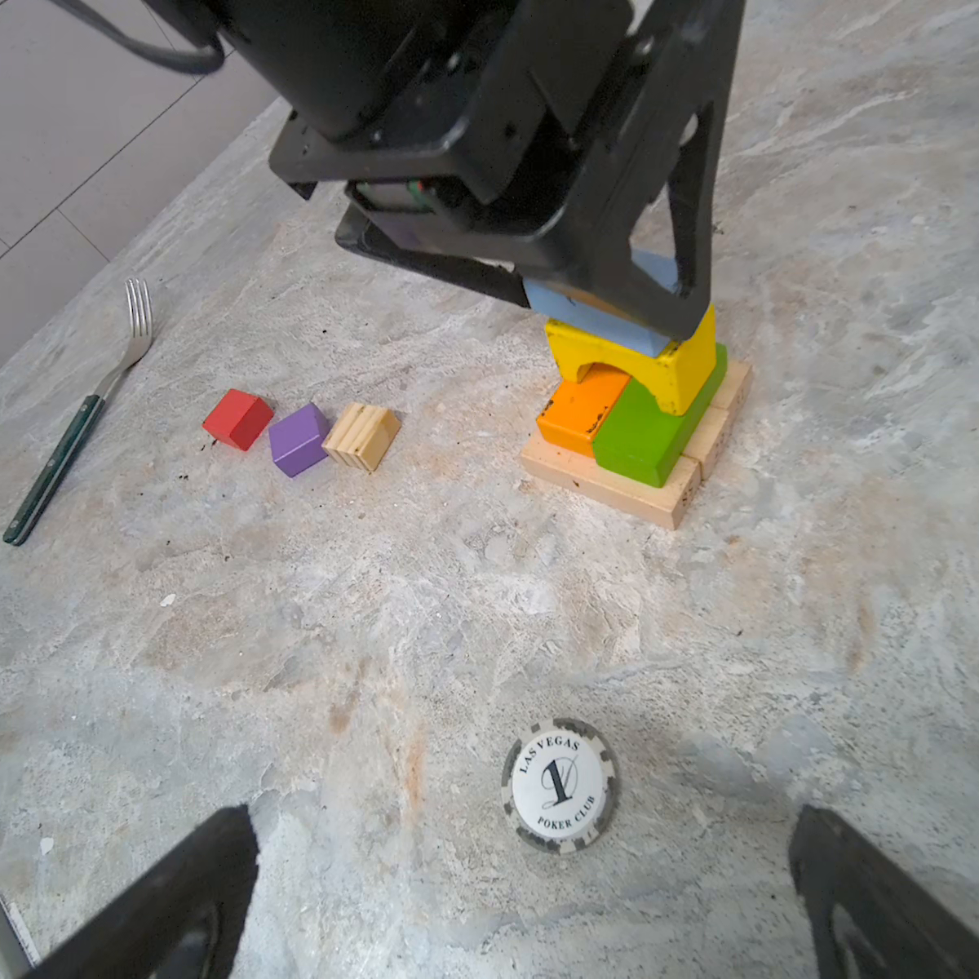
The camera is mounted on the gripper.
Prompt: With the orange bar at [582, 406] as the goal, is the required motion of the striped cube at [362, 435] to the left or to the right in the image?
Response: Right

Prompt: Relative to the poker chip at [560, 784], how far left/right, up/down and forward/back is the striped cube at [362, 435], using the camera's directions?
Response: 3.8 inches left, 5.0 inches up, 4.0 inches forward

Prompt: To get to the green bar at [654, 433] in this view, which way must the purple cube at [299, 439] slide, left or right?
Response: Right

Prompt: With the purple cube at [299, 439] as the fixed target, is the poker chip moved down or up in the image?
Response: Up

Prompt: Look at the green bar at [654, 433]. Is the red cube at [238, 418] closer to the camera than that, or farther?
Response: Farther

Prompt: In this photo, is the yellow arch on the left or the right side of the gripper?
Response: Right

